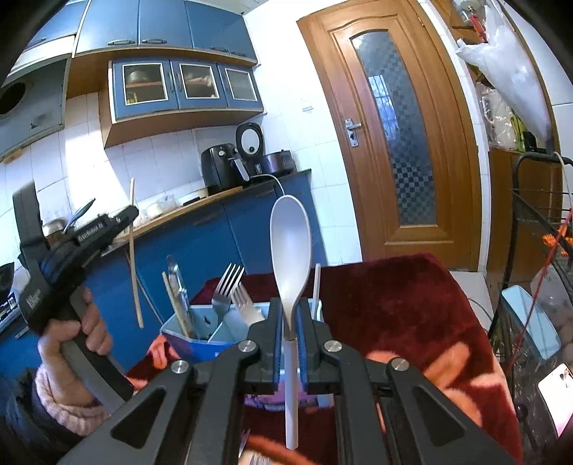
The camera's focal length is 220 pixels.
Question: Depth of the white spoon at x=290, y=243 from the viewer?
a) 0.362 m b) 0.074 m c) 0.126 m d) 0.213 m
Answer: c) 0.126 m

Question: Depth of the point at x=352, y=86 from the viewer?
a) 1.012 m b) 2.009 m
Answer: a) 1.012 m

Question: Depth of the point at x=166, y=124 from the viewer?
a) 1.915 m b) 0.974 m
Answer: b) 0.974 m

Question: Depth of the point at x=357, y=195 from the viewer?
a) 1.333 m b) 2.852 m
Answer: a) 1.333 m

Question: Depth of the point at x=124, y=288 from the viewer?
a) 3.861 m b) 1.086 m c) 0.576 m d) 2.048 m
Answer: c) 0.576 m

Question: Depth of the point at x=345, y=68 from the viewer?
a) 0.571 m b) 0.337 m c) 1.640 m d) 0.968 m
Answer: d) 0.968 m

